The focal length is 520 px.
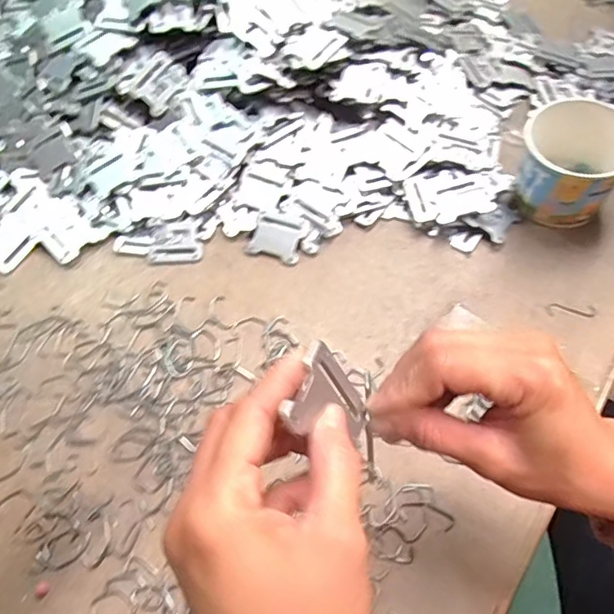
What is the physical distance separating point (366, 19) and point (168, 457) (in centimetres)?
45.7

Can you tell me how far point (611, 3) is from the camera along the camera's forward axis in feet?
2.076

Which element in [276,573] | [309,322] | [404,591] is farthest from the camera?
[309,322]

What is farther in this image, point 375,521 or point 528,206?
point 528,206

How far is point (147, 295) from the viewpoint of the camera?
1.549ft

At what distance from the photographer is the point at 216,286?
47.2 centimetres

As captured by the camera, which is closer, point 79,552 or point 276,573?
point 276,573

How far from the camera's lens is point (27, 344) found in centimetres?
45.4

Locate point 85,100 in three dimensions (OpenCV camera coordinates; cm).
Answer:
(-22.8, -21.3, 53.2)

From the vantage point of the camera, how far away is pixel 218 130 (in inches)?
20.26

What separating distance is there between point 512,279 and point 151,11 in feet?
1.449

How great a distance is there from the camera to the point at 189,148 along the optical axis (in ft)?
1.643

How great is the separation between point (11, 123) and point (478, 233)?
1.601 feet

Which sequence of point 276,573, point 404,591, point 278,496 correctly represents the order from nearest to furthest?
point 276,573 < point 278,496 < point 404,591

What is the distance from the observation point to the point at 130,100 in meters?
0.534

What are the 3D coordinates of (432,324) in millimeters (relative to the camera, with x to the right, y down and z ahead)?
(106, 15, 437)

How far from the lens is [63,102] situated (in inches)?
21.05

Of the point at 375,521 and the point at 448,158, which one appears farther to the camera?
the point at 448,158

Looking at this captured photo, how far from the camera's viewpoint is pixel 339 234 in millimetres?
488

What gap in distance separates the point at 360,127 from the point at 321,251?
133 millimetres

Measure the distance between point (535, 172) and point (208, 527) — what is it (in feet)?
1.328

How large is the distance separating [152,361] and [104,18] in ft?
1.208

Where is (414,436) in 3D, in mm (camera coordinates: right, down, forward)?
(49, 60, 239)
